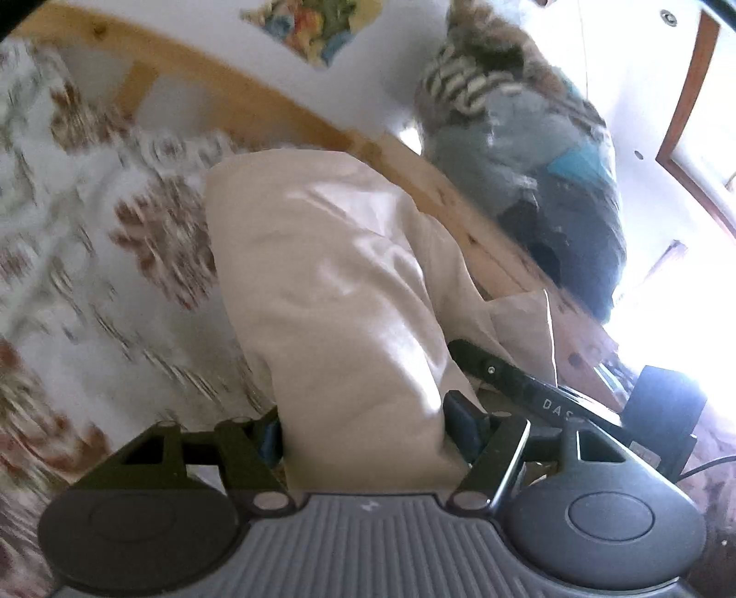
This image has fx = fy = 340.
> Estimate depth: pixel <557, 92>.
51.4 centimetres
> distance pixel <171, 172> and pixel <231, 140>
17.5 centimetres
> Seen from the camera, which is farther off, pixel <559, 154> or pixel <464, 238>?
Pixel <464, 238>
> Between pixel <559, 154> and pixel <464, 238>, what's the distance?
26.1 centimetres
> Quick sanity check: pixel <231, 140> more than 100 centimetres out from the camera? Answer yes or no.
No
